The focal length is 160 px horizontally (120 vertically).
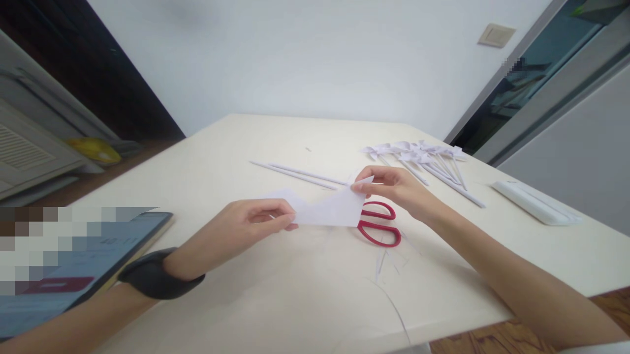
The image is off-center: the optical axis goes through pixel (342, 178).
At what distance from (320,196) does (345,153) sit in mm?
247

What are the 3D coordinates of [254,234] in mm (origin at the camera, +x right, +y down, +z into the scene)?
(-78, 66, 139)

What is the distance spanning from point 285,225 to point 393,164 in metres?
0.395

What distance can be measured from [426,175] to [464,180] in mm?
108

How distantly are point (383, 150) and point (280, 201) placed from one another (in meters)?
0.424

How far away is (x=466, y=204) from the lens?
34.3 cm

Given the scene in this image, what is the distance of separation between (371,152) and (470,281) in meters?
0.423

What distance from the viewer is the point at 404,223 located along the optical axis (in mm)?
278

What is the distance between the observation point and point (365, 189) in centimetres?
19.2

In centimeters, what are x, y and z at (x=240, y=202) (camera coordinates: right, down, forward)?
(-10.3, 3.4, 15.9)

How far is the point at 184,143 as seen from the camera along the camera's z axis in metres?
0.457

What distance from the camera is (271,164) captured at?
392 mm

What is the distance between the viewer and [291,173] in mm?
366

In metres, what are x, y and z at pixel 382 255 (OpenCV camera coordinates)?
(0.059, 0.147, 0.224)

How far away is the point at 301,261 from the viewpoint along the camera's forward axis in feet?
0.676

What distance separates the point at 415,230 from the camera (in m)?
0.266

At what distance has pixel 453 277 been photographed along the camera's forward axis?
0.204m
